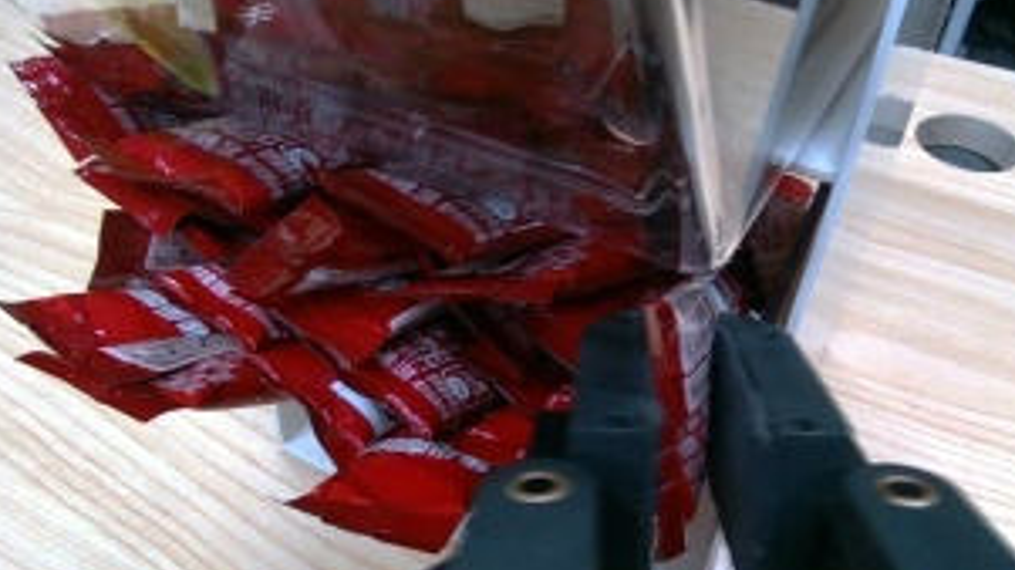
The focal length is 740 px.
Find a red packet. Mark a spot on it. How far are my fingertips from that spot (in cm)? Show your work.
Where the fingertips would meet: pixel (677, 393), depth ≈ 11.2 cm
Red packet: pixel (470, 227), depth ≈ 9.6 cm
Ahead = object depth − fingertip depth = 9.6 − 11.2 = -1.6 cm
Right of the fingertips ≈ -2.8 cm
Down from the fingertips ≈ -2.3 cm
Distance = √(ahead² + right² + down²) = √((-1.6)² + (-2.8)² + (-2.3)²) = 4.0 cm
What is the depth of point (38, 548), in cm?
20.4
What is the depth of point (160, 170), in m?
0.100
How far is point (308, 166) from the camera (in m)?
0.103
